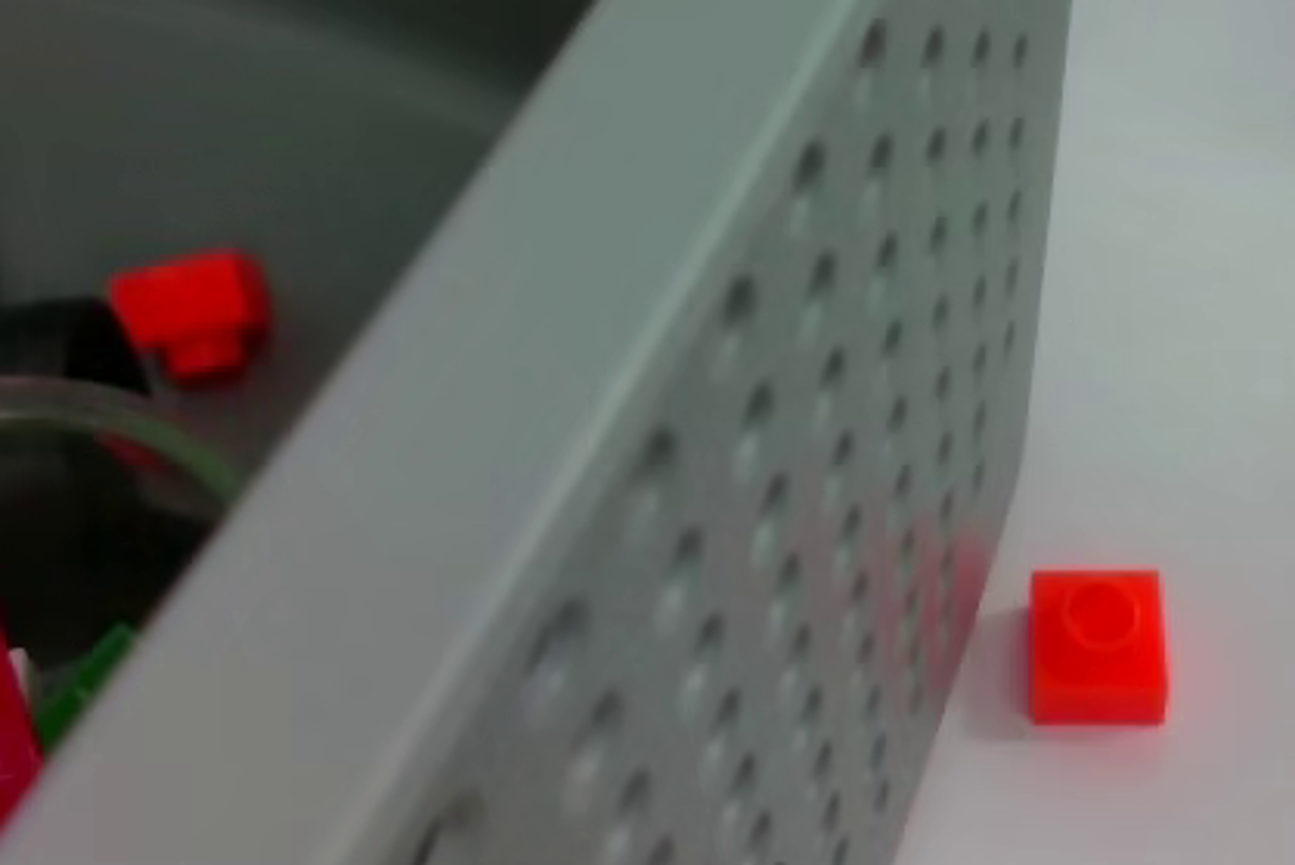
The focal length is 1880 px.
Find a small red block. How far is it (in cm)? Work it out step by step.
Position in the image: (1095, 618)
Edges: (1098, 572), (1098, 723)
Apparent size = 723 - 572 = 151 px
Physical size ≈ 1.8 cm
Distance = focal length × physical size / apparent size = 1880 × 1.8 / 151 = 22.4 cm
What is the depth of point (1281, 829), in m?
0.217
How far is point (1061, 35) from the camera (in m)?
0.176
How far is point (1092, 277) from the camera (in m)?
0.267
